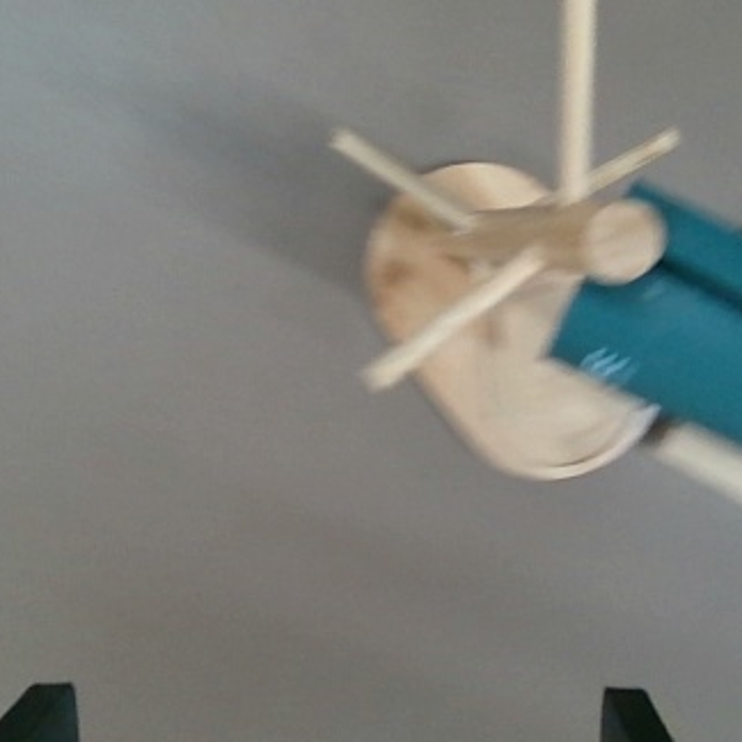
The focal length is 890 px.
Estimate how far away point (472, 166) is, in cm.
53.5
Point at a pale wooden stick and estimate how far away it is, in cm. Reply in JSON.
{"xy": [395, 365], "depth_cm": 29.5}
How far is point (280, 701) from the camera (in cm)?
59.5
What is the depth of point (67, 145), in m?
0.509
